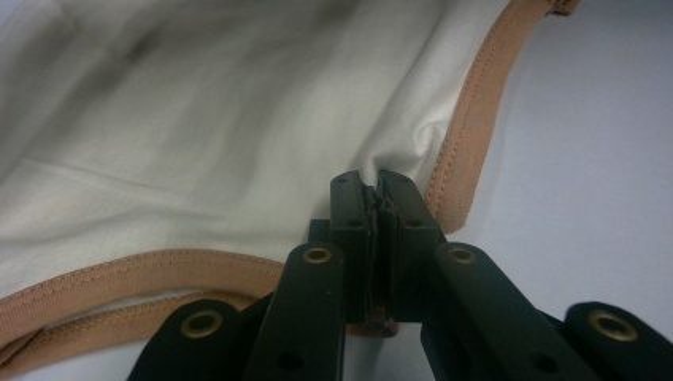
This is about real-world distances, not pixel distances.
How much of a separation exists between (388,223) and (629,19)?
13.8cm

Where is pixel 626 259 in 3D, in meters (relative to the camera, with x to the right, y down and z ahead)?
(0.084, 0.020, 0.099)

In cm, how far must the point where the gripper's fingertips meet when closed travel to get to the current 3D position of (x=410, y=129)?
3.0

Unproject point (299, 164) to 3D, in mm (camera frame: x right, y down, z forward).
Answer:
(-12, -8, 108)

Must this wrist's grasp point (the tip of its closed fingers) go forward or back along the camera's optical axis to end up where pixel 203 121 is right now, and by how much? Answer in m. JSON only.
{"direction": "forward", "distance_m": 0.021}

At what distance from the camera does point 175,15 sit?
0.162 m

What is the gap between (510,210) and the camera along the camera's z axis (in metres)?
0.108

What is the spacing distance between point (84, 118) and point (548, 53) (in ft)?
0.615

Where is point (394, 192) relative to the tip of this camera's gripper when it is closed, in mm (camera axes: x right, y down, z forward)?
(6, -7, -22)

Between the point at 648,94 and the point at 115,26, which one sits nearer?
the point at 648,94

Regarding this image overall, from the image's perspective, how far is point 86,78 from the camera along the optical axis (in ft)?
0.493

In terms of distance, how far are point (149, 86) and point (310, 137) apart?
3.22 inches

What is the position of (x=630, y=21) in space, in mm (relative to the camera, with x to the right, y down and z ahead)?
(116, -67, 135)

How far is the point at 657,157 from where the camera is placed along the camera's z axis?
111 mm

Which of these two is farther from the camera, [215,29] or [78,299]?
[215,29]

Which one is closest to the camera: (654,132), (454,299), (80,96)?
(454,299)

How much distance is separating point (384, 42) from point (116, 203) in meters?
0.119

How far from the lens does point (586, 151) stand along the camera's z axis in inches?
4.49

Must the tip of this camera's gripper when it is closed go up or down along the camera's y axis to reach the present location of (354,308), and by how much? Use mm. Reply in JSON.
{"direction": "down", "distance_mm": 20}

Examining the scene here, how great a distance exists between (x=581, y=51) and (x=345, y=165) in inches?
4.12

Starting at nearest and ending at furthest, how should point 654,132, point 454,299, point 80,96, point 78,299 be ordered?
1. point 454,299
2. point 78,299
3. point 654,132
4. point 80,96

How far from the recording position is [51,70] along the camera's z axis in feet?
0.508

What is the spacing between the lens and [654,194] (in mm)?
106

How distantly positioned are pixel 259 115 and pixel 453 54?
7.4cm

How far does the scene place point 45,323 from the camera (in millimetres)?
89

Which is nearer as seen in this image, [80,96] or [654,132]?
[654,132]

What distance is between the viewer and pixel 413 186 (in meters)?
0.096
